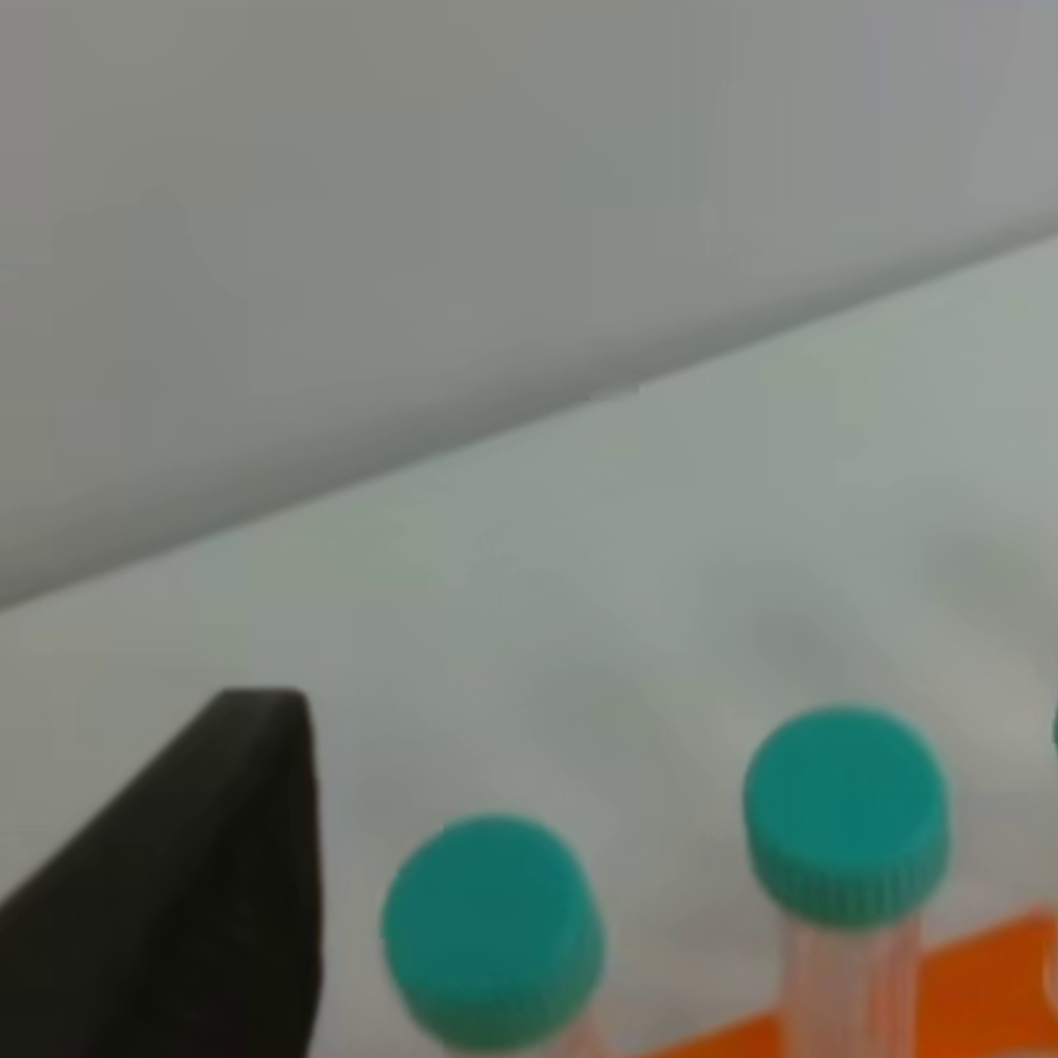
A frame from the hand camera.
If tape were laid horizontally from the left edge of the picture, which would it reach only using more tape, the test tube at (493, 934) or the matt teal cap at (845, 787)?

the matt teal cap

To check whether a tray fits between them, you run a ruler from the matt teal cap at (845, 787) toward the test tube. Which way in the picture does it point, right or left?

left

